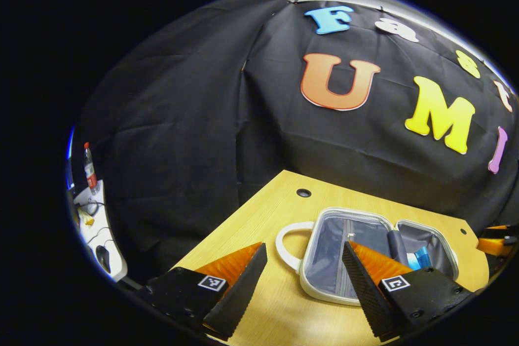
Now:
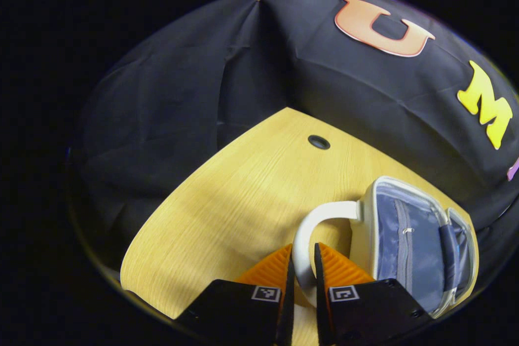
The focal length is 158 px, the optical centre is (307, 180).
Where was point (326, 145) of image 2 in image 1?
[309, 194]
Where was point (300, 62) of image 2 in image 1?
[285, 137]
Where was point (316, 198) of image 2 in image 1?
hidden
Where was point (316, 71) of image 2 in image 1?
[297, 142]
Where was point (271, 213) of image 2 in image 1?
[273, 230]
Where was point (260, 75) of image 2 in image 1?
[261, 147]
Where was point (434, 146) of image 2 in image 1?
[397, 175]
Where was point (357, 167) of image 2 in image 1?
[329, 204]
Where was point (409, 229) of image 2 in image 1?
[351, 234]
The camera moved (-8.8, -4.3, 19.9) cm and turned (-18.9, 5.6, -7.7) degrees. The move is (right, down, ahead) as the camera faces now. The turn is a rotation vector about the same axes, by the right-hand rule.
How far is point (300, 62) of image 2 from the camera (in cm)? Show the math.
Match in image 1: (285, 137)
Lens distortion: too large to triangulate
Depth by eye ≈ 31.4 cm
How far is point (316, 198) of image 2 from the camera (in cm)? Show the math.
Match in image 1: hidden, so can't triangulate
Depth by eye ≈ 22.8 cm
